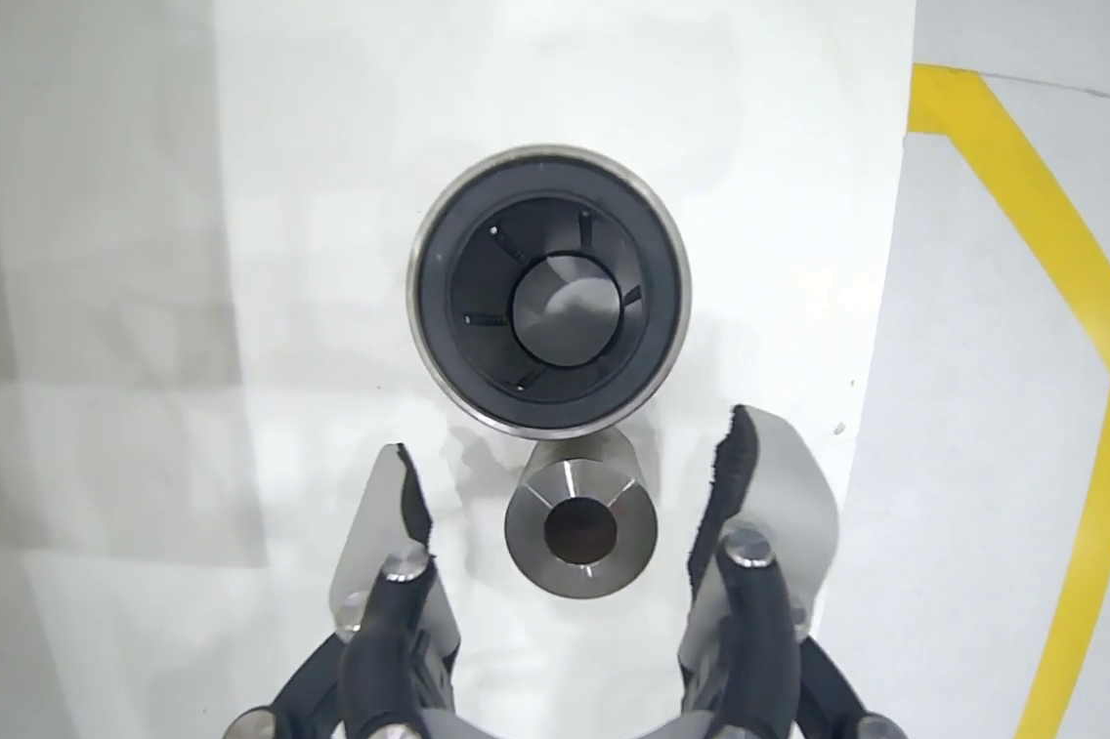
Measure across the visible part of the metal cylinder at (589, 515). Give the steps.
Real size ≈ 3.6 cm
Opposite edges: (505, 532), (652, 503)
Size in pixels = √((652 − 505)² + (532 − 503)²) = 150 px
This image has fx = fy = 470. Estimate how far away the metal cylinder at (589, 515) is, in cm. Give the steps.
Depth = focal length × real size / size in pixels = 470 × 3.6 / 150 = 11.3 cm
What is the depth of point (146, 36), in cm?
13.2
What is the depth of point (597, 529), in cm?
11.2
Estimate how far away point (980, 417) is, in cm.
70.8
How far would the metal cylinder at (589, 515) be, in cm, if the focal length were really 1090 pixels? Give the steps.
Depth = focal length × real size / size in pixels = 1090 × 3.6 / 150 = 26.2 cm
